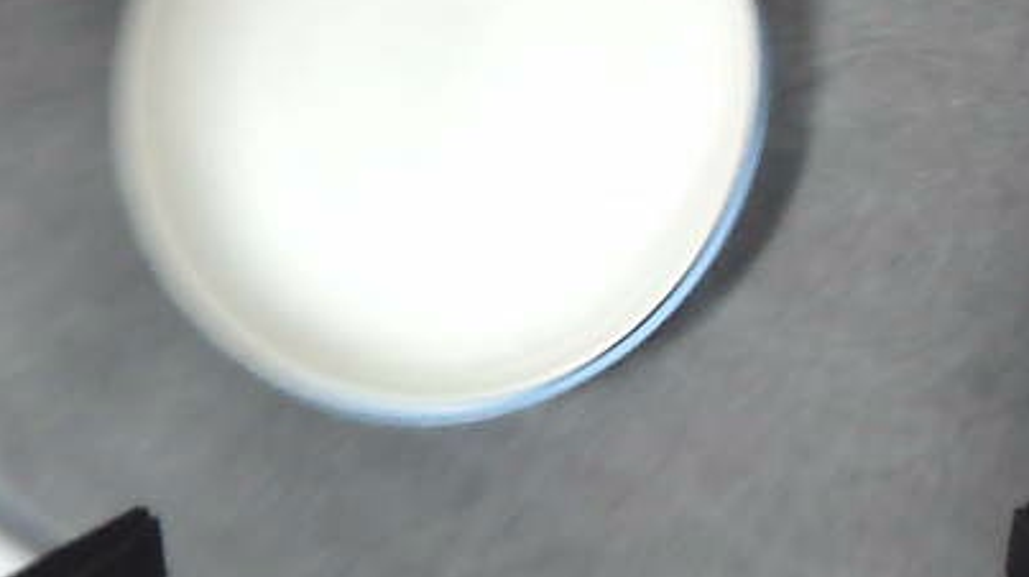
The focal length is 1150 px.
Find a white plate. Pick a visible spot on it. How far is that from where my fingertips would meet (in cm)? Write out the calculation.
Where the fingertips would meet: at (593, 543), depth ≈ 12.3 cm
White plate: at (443, 98), depth ≈ 37.0 cm
Forward = object depth − fingertip depth = 37.0 − 12.3 = 24.7 cm
Right of the fingertips ≈ -4.7 cm
Down from the fingertips ≈ -8.4 cm
Total distance = √(forward² + right² + down²) = √(24.7² + (-4.7)² + (-8.4)²) = 26.5 cm
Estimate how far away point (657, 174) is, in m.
0.344
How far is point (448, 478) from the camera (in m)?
0.357
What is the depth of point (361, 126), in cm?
37.8
